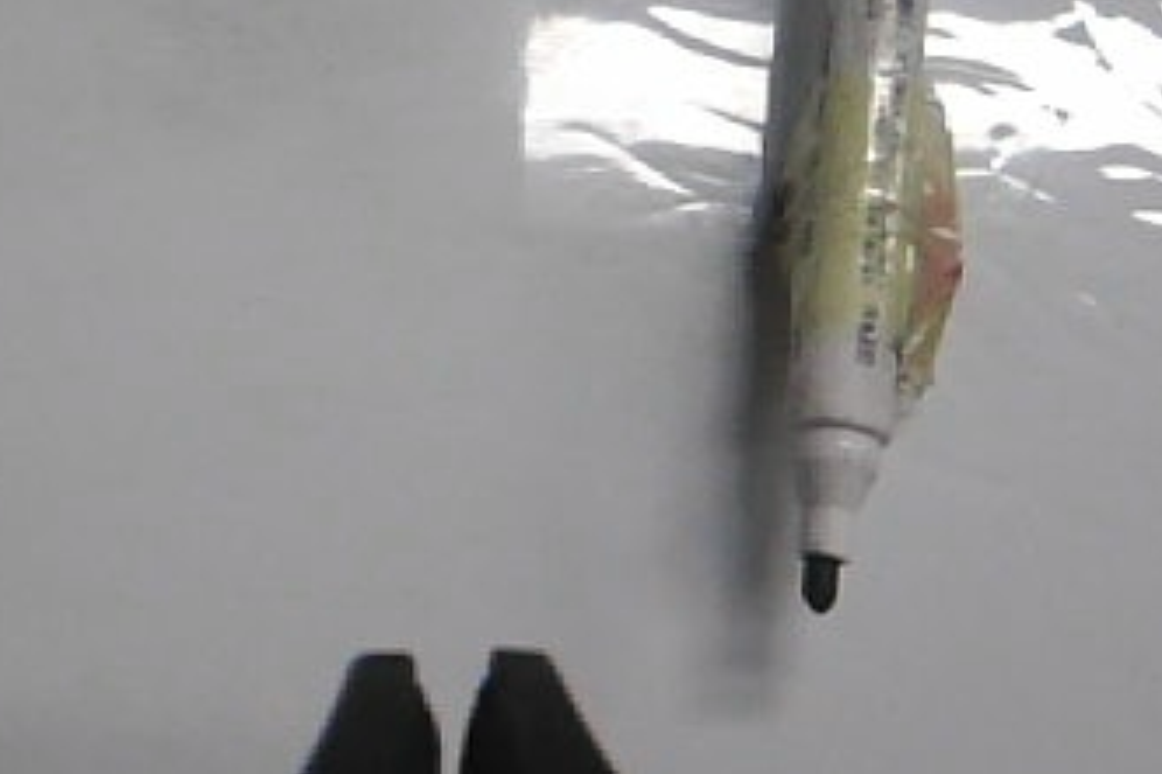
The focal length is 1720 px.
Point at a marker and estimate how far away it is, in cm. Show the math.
Location: (866, 197)
Edge pixels: (783, 216), (954, 206)
Size in the image = √((954 - 783)² + (216 - 206)²) = 171 px
True size ≈ 2.5 cm
Depth = focal length × true size / size in the image = 1720 × 2.5 / 171 = 25.1 cm
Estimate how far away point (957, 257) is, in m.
0.26
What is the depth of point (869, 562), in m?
0.27
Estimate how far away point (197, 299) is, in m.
0.27
